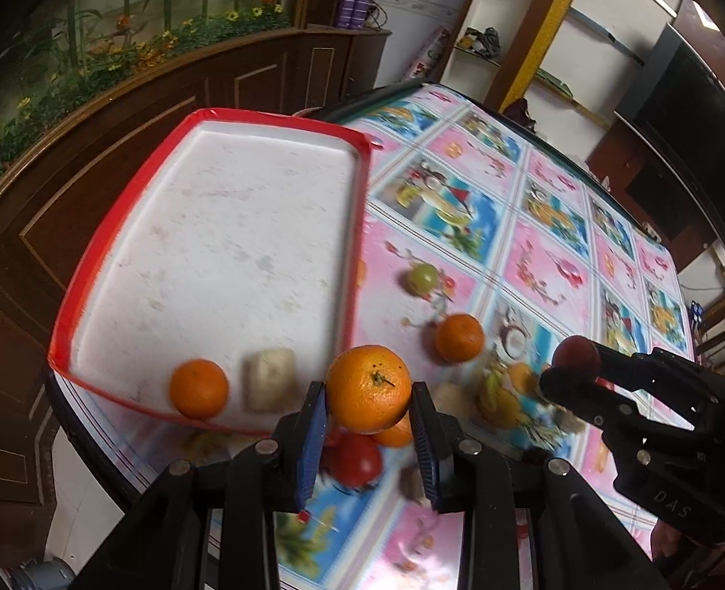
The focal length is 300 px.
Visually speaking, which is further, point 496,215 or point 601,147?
point 601,147

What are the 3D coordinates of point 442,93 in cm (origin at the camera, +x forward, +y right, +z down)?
(48.5, 15.4, -40.2)

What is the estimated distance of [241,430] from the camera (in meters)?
0.135

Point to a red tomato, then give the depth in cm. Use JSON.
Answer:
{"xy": [355, 462], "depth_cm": 13.8}

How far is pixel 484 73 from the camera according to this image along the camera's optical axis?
43.06 inches

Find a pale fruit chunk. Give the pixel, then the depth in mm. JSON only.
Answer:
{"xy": [270, 378], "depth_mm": 148}

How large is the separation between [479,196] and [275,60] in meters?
1.101

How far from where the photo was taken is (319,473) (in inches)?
5.97

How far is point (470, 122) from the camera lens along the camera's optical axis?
451mm

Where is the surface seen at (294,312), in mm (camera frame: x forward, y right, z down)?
(198, -45, 12)

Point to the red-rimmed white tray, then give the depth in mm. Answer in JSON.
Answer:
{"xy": [214, 255], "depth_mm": 203}

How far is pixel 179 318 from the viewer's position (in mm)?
173

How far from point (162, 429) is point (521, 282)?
12.61 inches

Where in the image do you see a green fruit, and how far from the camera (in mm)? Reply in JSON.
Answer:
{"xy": [424, 277], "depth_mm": 221}

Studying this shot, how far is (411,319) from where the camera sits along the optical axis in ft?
0.723

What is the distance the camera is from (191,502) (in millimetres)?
50

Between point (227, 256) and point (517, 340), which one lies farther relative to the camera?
point (517, 340)

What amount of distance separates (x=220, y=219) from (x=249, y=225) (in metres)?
0.026

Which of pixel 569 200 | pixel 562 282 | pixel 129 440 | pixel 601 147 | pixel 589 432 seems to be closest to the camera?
pixel 129 440

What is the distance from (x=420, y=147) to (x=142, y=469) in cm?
42.5

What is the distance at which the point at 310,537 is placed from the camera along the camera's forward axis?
4.93 inches
